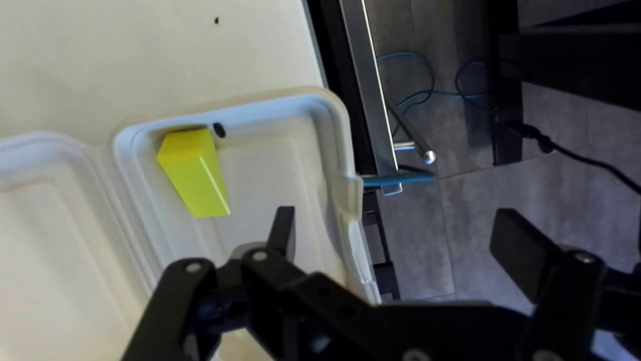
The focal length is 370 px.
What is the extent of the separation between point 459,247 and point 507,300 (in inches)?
12.29

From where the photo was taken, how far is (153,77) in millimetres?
258

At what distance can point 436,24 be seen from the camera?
42.37 inches

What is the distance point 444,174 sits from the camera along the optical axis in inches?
49.22

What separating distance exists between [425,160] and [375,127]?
0.08 m

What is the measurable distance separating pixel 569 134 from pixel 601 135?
9.9 cm

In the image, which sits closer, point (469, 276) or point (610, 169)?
point (610, 169)

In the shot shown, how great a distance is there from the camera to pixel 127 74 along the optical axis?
10.14 inches

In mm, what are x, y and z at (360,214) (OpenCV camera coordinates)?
(24, 21, 238)

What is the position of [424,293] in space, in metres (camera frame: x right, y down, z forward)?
(0.399, 0.436, 1.443)

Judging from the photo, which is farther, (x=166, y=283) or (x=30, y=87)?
(x=30, y=87)

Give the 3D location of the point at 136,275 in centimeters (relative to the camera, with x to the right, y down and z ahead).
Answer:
(-14.2, 7.1, 28.1)

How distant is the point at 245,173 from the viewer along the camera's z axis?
260mm

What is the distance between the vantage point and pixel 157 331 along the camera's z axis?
3.27 inches

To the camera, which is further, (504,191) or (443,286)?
(443,286)

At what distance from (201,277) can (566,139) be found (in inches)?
51.79

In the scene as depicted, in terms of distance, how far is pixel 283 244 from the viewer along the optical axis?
12.6 cm

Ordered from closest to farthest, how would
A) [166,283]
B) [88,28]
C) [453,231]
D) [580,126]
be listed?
[166,283] < [88,28] < [580,126] < [453,231]

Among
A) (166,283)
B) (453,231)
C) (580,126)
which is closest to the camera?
(166,283)

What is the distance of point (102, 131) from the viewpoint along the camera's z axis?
0.893 feet

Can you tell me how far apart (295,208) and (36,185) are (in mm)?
175

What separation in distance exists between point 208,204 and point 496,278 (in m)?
1.39

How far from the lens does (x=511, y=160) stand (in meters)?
1.17
